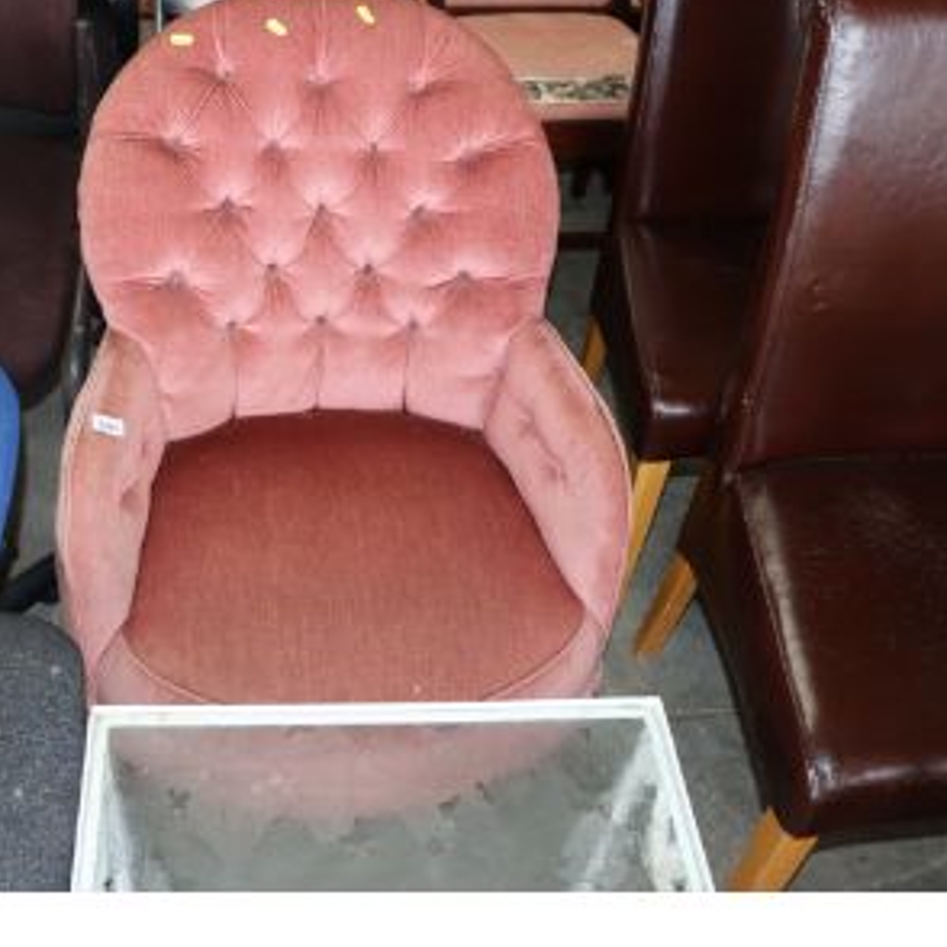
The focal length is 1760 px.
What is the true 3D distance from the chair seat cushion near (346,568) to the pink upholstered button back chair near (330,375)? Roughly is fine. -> The vector from the chair seat cushion near (346,568) to the pink upholstered button back chair near (330,375) has a length of 0.3 m.
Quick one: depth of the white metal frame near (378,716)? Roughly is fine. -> The estimated depth of the white metal frame near (378,716) from the camera is 1.7 m.
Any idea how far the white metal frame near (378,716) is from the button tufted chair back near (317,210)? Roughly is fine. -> From the white metal frame near (378,716) to the button tufted chair back near (317,210) it is 0.6 m.
